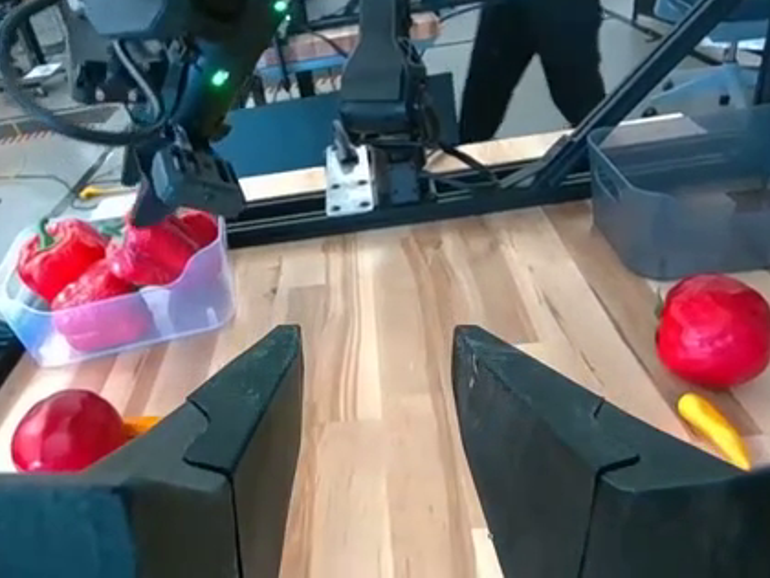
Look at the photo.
Operator: Which of the small red pepper at x=63, y=250 or the red tomato at x=715, y=333 could the wrist camera touch with a shorter straight move?
Robot: the red tomato
Operator: Camera's view: is rightward or leftward the way to push the red tomato at x=715, y=333 so it ends up touching the small red pepper at x=63, y=250?
Robot: leftward
Operator: If a flash went off at the camera, which object would its light reach last, the small red pepper at x=63, y=250 or the red tomato at x=715, y=333?
Robot: the small red pepper
Operator: If a person has spotted the red tomato at x=715, y=333, is looking leftward in the picture the right advice for finding the small red pepper at x=63, y=250?
Robot: yes
